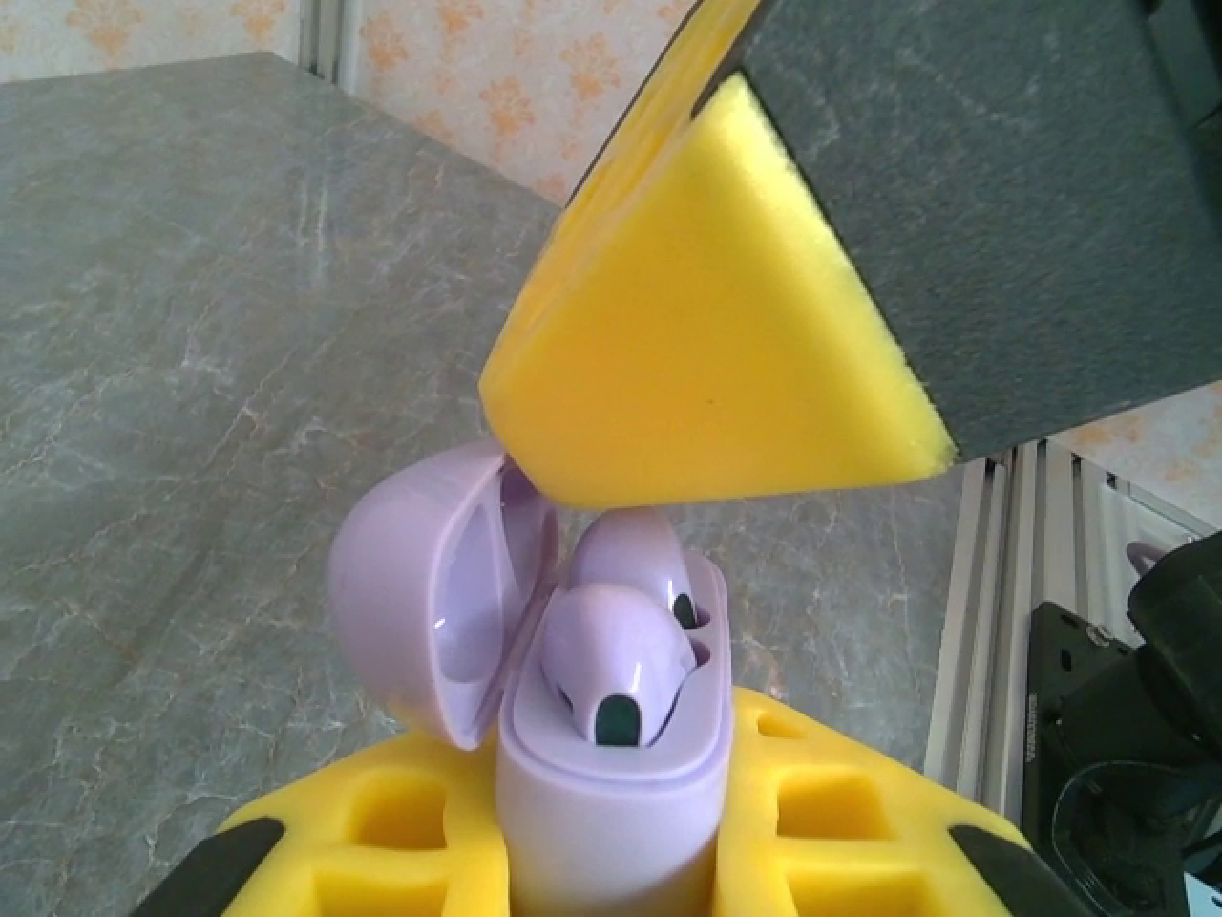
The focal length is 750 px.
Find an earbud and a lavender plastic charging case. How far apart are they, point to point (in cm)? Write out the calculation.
Earbud: pixel (617, 650), depth ≈ 6.1 cm
Lavender plastic charging case: pixel (443, 577), depth ≈ 6.1 cm
Gap in the image plane ≈ 1.5 cm
Depth gap = 6.1 − 6.1 = 0.0 cm
Distance = √(gap in the image plane² + depth gap²) = √(1.5² + 0.0²) = 1.5 cm
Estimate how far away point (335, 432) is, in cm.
37.6
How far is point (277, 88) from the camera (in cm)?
63.8
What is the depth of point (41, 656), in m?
0.258
